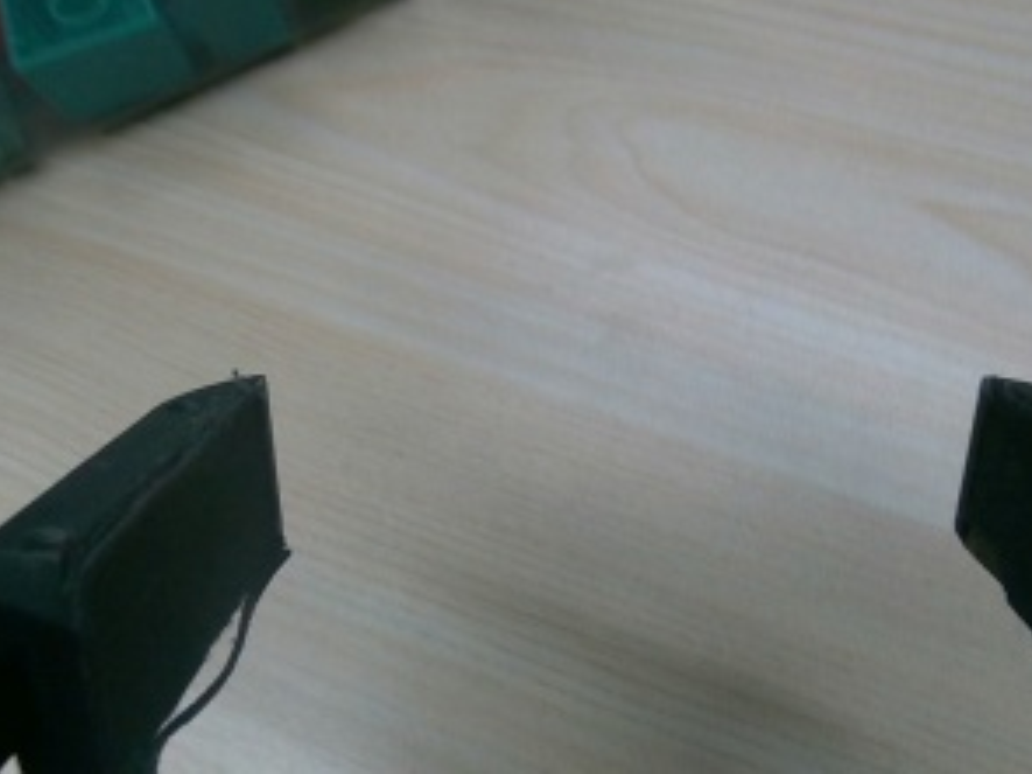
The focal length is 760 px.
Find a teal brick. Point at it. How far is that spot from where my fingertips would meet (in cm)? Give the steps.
Where the fingertips would meet: at (611, 397), depth: about 11.2 cm
Teal brick: at (96, 50), depth: about 16.6 cm
Forward = object depth - fingertip depth = 16.6 - 11.2 = 5.4 cm
Right of the fingertips: about -10.9 cm
Down from the fingertips: about -7.3 cm
Distance = sqrt(forward^2 + right^2 + down^2) = sqrt(5.4^2 + (-10.9)^2 + (-7.3)^2) = 14.2 cm
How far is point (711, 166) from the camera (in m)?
0.172
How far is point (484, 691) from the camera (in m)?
0.130
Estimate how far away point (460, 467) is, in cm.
14.7
